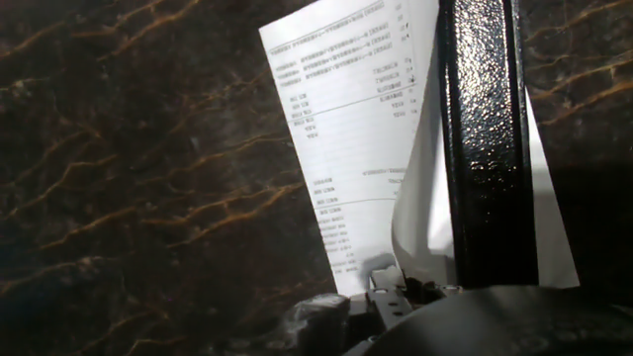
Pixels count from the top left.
- Locate any paper with one point.
- column 345, row 138
- What distance is there between the spot at pixel column 58, row 43 and the spot at pixel column 184, row 97?
- 11.1 centimetres
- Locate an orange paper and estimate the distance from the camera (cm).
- no orange paper in this image
